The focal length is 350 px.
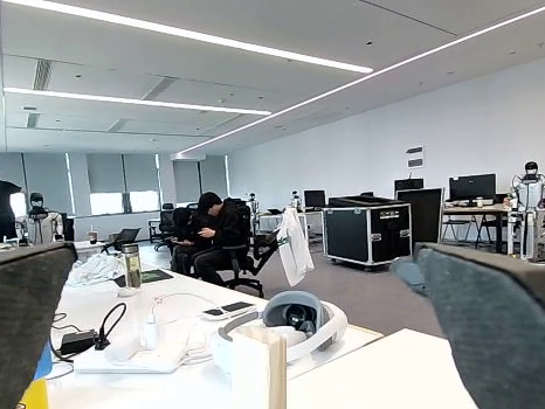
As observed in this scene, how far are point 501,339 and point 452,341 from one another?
15 mm

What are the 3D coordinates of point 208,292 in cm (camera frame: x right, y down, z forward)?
(-23.2, 32.2, 124.9)

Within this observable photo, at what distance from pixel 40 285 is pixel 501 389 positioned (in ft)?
0.29

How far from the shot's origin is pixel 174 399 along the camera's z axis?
569 mm

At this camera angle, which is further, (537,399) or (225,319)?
(225,319)

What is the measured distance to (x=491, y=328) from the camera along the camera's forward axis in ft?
0.22

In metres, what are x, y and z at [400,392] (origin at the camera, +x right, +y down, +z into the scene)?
(0.201, 0.297, 0.562)

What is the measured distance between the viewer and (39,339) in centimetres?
6.8

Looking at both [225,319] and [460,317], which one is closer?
[460,317]

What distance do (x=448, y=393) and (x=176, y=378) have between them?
46.3 cm

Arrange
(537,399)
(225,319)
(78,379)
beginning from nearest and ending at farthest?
1. (537,399)
2. (78,379)
3. (225,319)

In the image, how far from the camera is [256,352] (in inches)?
8.62

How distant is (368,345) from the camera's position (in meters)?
0.74

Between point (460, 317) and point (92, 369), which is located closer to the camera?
point (460, 317)

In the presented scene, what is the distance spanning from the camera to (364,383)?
0.59 m

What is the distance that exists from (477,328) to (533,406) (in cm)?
1.5

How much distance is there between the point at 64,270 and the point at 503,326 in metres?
0.09

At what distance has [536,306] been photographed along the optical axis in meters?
0.06

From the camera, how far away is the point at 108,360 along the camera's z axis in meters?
0.66

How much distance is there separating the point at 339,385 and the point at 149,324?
39.6 cm

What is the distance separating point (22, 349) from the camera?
6.3 centimetres

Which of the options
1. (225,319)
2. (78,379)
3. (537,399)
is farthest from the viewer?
(225,319)

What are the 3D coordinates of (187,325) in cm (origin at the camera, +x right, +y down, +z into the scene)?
(-22.7, 32.5, 91.0)
